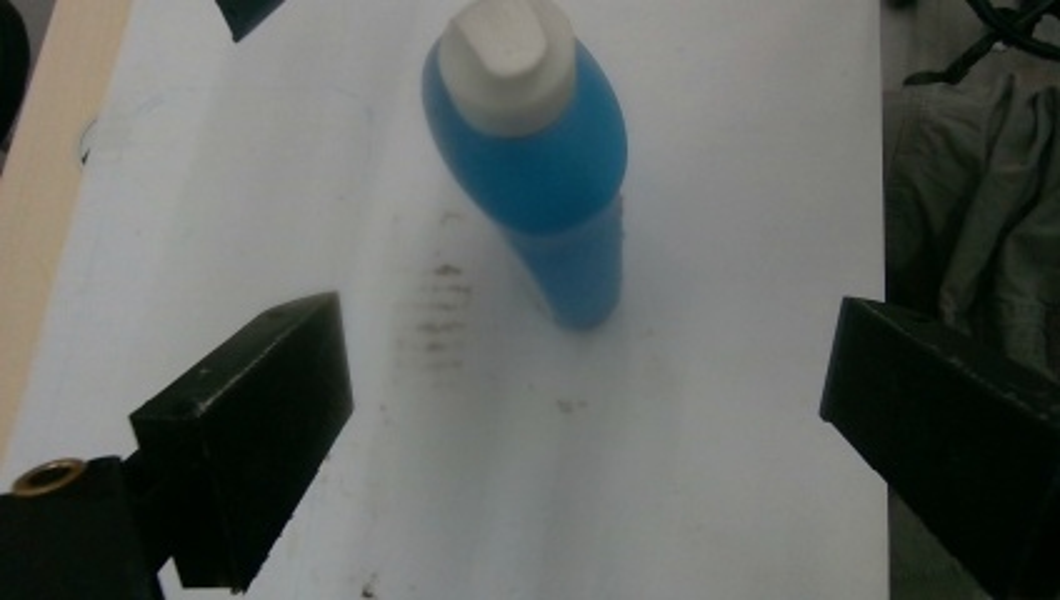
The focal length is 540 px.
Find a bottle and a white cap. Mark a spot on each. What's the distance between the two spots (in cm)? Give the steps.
Bottle: pixel (521, 103), depth ≈ 12.8 cm
White cap: pixel (506, 48), depth ≈ 12.2 cm
Offset in the image plane ≈ 1.1 cm
Depth offset = 12.8 − 12.2 = 0.6 cm
Distance = √(offset in the image plane² + depth offset²) = √(1.1² + 0.6²) = 1.3 cm
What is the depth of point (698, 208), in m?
0.308
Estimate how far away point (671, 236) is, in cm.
30.6
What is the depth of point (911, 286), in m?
0.420
